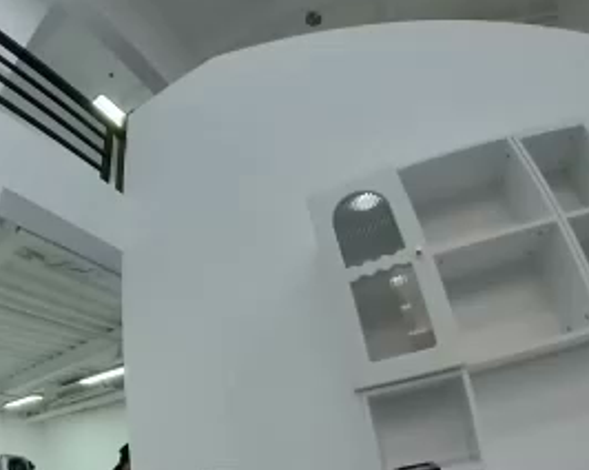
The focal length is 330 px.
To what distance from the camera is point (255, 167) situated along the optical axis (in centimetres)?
174.4

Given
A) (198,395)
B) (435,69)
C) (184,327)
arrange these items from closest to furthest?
(198,395)
(184,327)
(435,69)

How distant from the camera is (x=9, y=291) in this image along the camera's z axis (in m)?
2.08

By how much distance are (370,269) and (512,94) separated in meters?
1.17

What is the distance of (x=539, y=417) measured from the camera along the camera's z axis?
0.83 m

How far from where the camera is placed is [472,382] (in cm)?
95.1

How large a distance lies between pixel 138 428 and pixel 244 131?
1661mm

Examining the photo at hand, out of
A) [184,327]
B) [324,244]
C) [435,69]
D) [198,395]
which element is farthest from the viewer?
[435,69]

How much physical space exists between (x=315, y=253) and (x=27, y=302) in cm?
248.5

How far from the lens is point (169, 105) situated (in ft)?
8.00

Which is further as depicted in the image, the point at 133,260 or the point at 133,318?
the point at 133,260

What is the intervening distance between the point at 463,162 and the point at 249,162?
3.347 ft

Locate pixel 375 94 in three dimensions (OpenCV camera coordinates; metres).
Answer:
(0.396, -0.695, 1.701)

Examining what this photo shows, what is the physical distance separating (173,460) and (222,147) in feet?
5.40

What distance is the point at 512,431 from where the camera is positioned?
32.85 inches

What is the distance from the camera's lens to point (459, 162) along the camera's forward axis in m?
1.15

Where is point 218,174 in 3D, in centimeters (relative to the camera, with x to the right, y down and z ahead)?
(-40.0, -33.7, 183.3)

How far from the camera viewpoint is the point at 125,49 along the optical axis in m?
3.45

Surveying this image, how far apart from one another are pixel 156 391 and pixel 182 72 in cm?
428.3

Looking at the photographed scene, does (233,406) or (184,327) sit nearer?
(233,406)

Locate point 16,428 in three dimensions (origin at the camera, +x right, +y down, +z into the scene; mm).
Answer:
(-5190, 3252, 4169)

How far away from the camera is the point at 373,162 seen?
1.50 metres

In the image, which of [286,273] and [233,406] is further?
[286,273]
